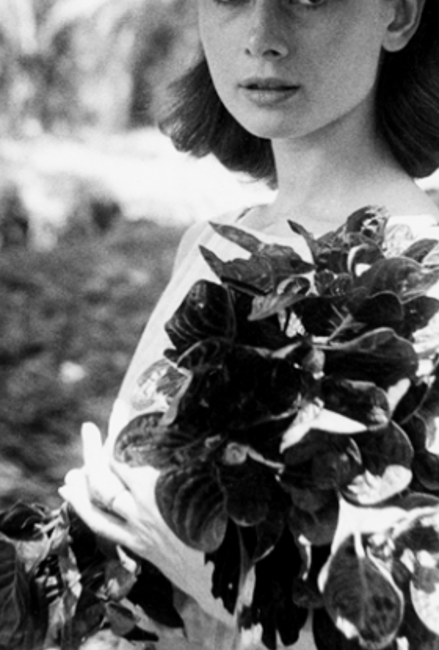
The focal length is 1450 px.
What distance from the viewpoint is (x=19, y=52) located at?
9.16m

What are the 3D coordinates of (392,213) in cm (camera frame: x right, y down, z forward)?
(19, -12, 156)

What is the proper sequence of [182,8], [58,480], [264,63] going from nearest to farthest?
1. [264,63]
2. [58,480]
3. [182,8]

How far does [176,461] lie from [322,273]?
203mm

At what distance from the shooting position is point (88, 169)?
29.0 feet

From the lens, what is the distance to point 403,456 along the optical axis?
116 cm

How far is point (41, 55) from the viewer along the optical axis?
10.0 m

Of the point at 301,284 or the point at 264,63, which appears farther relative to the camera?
the point at 264,63

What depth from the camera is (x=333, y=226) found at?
5.21ft

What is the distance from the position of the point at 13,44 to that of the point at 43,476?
15.1 ft

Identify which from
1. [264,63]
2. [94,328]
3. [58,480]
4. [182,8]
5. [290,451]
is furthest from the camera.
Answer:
[182,8]

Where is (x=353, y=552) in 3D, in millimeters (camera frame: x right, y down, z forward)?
(106, 179, 1144)

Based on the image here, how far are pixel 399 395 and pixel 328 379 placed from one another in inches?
2.3

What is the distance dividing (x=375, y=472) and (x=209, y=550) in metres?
0.15

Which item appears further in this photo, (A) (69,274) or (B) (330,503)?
(A) (69,274)

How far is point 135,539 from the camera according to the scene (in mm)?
1351

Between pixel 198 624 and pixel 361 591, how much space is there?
1.44ft

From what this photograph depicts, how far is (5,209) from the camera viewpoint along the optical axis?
7.98 meters

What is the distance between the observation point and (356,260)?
1.26 metres

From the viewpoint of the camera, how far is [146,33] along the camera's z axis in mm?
11965

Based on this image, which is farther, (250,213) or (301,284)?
(250,213)

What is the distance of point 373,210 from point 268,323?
0.62ft

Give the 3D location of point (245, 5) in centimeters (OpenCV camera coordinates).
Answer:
(3, -35, 160)
